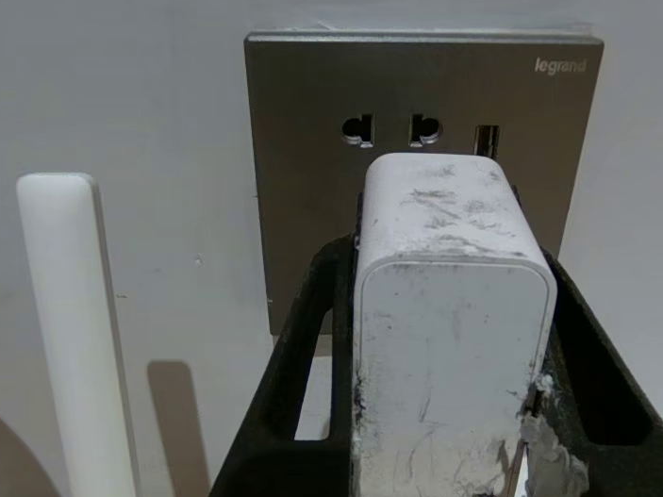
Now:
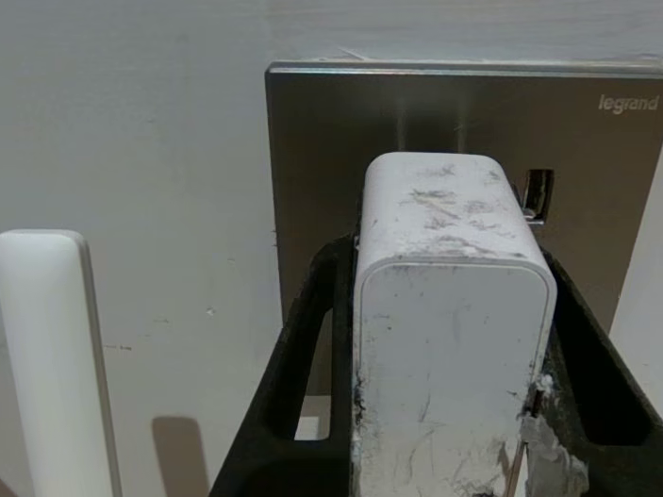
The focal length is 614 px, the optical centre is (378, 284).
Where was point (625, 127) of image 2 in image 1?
[559, 88]
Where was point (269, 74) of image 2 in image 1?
[247, 42]
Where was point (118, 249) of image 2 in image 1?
[114, 205]
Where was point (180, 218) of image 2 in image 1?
[171, 175]
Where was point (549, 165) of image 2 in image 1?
[495, 122]
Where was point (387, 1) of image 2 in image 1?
out of view
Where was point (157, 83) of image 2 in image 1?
[148, 53]
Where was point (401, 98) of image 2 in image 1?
[364, 63]
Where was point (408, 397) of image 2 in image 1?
moved
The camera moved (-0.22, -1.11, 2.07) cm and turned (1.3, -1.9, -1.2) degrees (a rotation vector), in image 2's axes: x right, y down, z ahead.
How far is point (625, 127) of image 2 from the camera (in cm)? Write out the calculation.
In image 1: (559, 88)
Lens distortion: small
Corrected for the turn = (559, 88) rotated by (-1.3, 1.9, 1.2) degrees = (584, 105)
Disparity in x = 584 - 625 = -41 px
Pixels from centre = 584 - 378 = 206 px
Depth = (focal length × move right - pixels from centre × move ahead) / disparity = (614 × (-0.22) - 206 × 2.07) / (-41) = (-135.08 - 426.42) / (-41) = -561.5 / (-41) = 13.7 cm
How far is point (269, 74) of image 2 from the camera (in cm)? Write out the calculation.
In image 1: (247, 42)
Lens distortion: small
Corrected for the turn = (247, 42) rotated by (-1.3, 1.9, 1.2) degrees = (274, 57)
Disparity in y = 57 - 74 = -17 px
Pixels from centre = 57 - 284 = -227 px
Depth = (focal length × move down - pixels from centre × move ahead) / disparity = (614 × (-1.11) - (-227) × 2.07) / (-17) = (-681.54 - (-469.89)) / (-17) = -211.65 / (-17) = 12.5 cm
